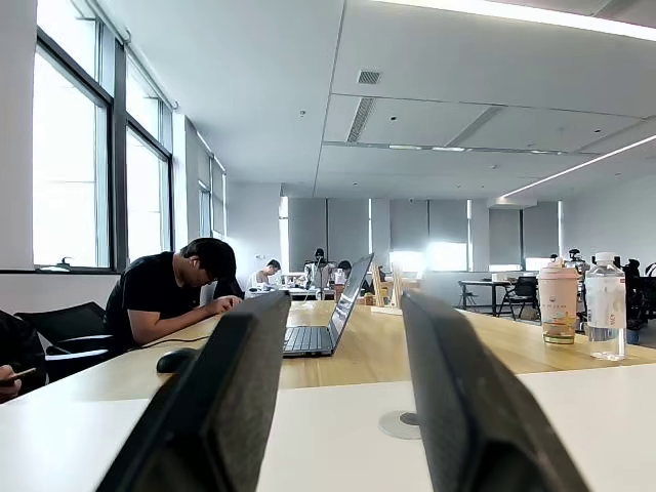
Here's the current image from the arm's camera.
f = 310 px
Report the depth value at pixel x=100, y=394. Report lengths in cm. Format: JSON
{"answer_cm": 38.3}
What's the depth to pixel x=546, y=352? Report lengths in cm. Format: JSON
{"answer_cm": 57.0}
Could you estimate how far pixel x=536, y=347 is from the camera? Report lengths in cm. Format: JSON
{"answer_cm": 60.8}
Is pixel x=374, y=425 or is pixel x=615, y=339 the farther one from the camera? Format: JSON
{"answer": "pixel x=615, y=339"}
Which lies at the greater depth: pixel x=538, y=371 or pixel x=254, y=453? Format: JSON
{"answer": "pixel x=538, y=371"}
